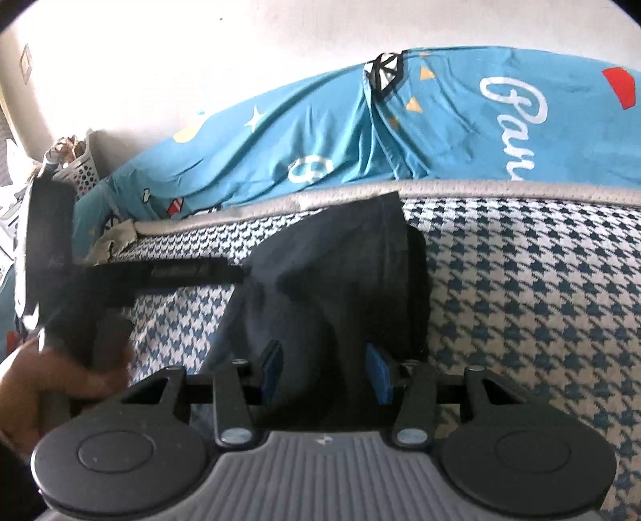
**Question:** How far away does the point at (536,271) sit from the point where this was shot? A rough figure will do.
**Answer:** About 205 mm.

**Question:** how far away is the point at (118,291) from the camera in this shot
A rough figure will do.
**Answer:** About 136 mm.

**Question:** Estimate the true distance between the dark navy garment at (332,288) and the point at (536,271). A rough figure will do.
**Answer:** About 173 mm.

